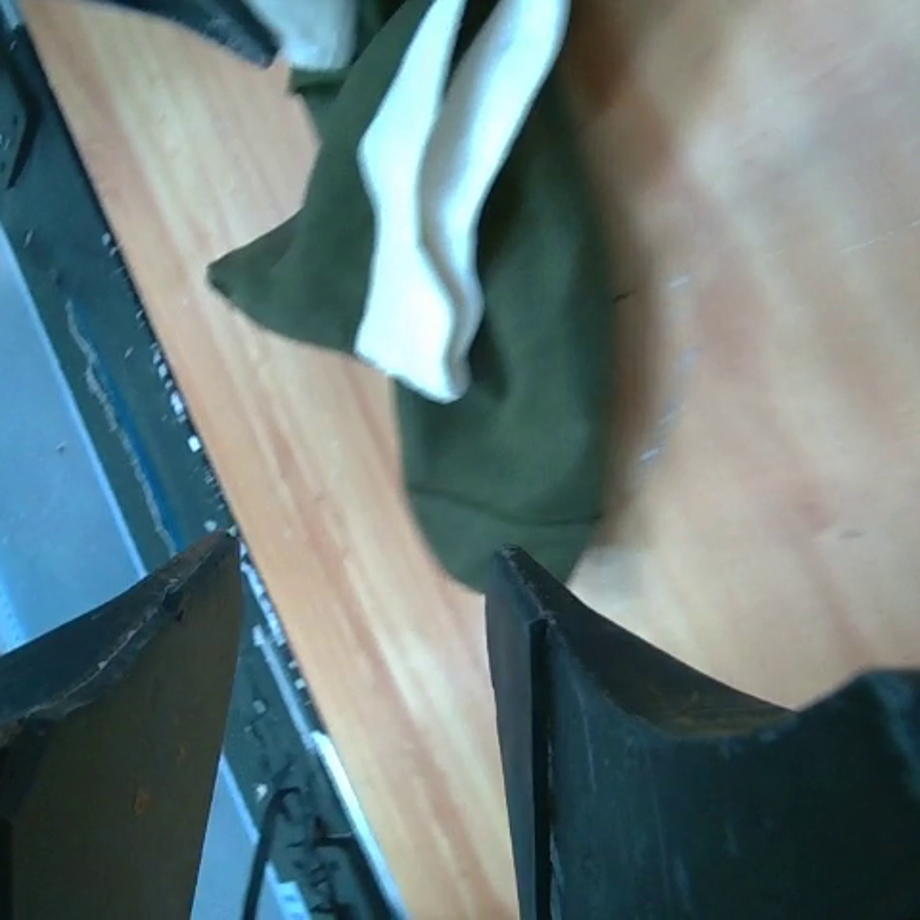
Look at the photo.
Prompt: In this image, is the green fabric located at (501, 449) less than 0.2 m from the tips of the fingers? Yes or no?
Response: yes

